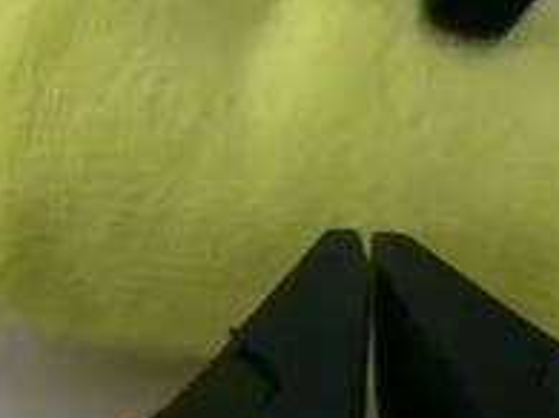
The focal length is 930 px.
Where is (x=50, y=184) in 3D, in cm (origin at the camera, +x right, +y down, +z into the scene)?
(-2.8, -0.3, 11.4)

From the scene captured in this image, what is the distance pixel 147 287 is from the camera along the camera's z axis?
0.119 metres

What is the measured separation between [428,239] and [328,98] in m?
0.021

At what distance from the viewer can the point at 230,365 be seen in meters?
0.074

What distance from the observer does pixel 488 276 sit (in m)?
0.117

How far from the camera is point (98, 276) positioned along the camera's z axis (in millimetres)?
119

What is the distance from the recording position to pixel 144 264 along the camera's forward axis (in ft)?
0.385

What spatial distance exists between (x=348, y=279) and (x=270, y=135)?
28mm

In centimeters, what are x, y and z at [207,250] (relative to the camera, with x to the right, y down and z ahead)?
(-0.9, 0.5, 11.6)

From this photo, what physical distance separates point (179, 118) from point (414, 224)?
3.2 centimetres

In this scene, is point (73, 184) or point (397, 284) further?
point (73, 184)

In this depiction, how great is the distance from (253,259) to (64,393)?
1.89 inches

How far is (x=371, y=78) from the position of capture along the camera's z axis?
0.379 ft

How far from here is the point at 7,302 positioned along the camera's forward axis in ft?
0.407

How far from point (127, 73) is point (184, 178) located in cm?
1.5

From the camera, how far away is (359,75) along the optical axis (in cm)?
11.6

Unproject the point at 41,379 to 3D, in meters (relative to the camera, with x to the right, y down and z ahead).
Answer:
(-0.037, 0.026, 0.147)

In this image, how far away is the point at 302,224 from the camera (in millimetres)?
115

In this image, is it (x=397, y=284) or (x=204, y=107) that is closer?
(x=397, y=284)
